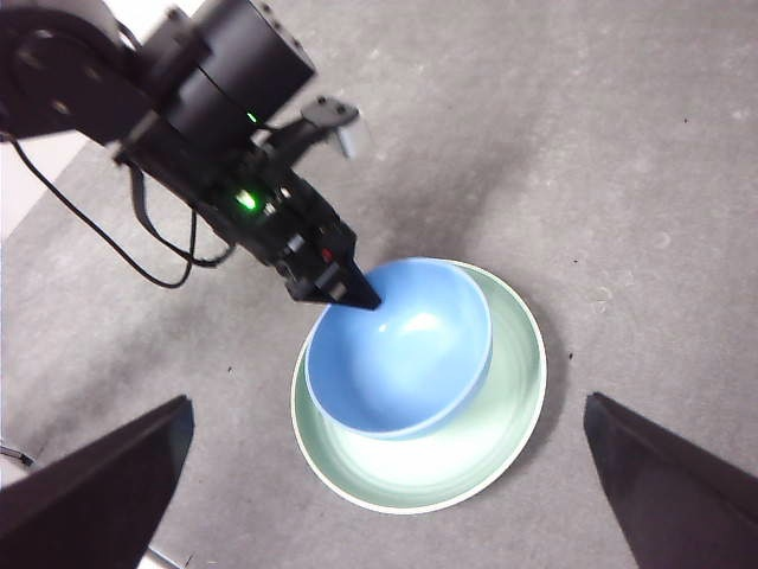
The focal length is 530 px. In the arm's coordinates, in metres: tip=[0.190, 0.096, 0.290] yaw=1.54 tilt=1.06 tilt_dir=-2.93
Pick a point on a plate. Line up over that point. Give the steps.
Plate: at (514, 390)
Spot straight below the gripper: below the picture
Error right in the picture ≈ -0.009 m
Error up in the picture ≈ 0.122 m
Picture right, in the arm's axes = (cos(yaw), sin(yaw)) = (cos(1.54), sin(1.54)) = (0.031, 1.000)
Picture up, in the arm's axes = (-sin(yaw), cos(yaw)) = (-1.000, 0.031)
Move = error right × picture right + error up × picture up = -0.009 × (0.031, 1.000) + 0.122 × (-1.000, 0.031) = (-0.122, -0.005) m
New position = tip + move = (0.190, 0.096) + (-0.122, -0.005) = (0.068, 0.091) m
Length of the move = √((-0.122)² + (-0.005)²) = 0.122 m
Lined up already (within 0.02 m)? 0.122 ≥ 0.02, so no
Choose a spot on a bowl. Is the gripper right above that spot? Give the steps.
Bowl: at (403, 345)
Spot straight below the gripper: below the picture
Error right in the picture ≈ -0.084 m
Error up in the picture ≈ 0.158 m
Picture right, in the arm's axes = (cos(yaw), sin(yaw)) = (cos(1.54), sin(1.54)) = (0.031, 1.000)
Picture up, in the arm's axes = (-sin(yaw), cos(yaw)) = (-1.000, 0.031)
Move = error right × picture right + error up × picture up = -0.084 × (0.031, 1.000) + 0.158 × (-1.000, 0.031) = (-0.161, -0.079) m
New position = tip + move = (0.190, 0.096) + (-0.161, -0.079) = (0.029, 0.017) m
Length of the move = √((-0.161)² + (-0.079)²) = 0.179 m
Lined up (within 0.02 m)? 0.179 ≥ 0.02, so no
